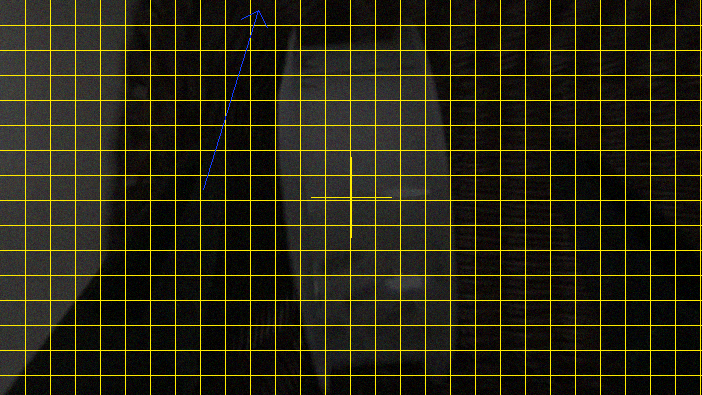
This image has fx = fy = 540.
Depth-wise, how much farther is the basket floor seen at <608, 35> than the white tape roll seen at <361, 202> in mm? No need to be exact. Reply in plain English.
By about 77 mm.
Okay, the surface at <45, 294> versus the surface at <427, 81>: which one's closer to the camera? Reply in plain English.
Pretty sure it's the surface at <427, 81>.
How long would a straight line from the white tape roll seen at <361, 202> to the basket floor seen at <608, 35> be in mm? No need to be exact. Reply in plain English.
About 139 mm apart.
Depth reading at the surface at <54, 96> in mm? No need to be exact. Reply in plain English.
Somewhere near 249 mm.
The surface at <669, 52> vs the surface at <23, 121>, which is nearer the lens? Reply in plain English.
The closer one is the surface at <669, 52>.
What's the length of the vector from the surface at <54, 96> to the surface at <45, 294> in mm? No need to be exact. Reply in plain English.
Roughly 92 mm.
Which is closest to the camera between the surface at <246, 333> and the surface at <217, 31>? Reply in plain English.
Going with the surface at <217, 31>.
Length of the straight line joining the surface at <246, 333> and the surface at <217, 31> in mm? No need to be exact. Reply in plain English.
Estimated: 100 mm.
